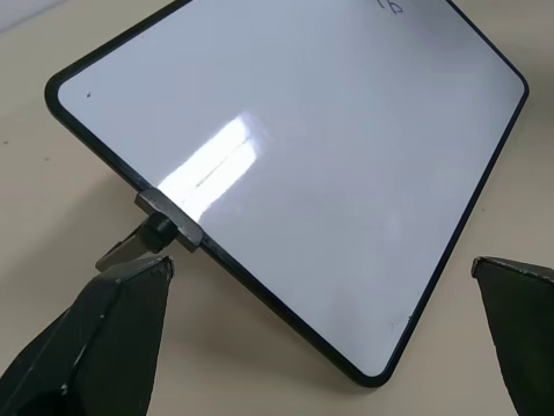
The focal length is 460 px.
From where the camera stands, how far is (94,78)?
19.7 centimetres

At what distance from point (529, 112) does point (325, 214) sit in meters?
0.21

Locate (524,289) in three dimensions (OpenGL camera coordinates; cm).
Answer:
(4.5, -1.5, -8.1)

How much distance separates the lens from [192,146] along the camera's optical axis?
0.682ft

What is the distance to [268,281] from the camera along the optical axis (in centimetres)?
20.2

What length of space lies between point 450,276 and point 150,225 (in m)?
0.16

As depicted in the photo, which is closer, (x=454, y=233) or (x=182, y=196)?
(x=182, y=196)

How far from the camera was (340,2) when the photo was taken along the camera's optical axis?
0.945 feet

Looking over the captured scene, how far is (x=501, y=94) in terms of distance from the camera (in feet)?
1.07

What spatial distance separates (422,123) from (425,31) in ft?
0.26

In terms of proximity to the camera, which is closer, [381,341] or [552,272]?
[552,272]

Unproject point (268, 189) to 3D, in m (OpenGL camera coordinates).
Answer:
(-0.004, 0.009, -0.218)

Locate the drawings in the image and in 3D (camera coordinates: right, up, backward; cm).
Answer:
(383, 2), at (7.0, 13.6, -30.7)

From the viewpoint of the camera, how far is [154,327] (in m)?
0.09

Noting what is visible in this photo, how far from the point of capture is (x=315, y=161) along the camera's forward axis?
23.6cm

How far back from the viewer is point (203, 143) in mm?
211

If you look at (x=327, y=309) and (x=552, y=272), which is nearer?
(x=552, y=272)

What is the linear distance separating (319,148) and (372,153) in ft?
0.11
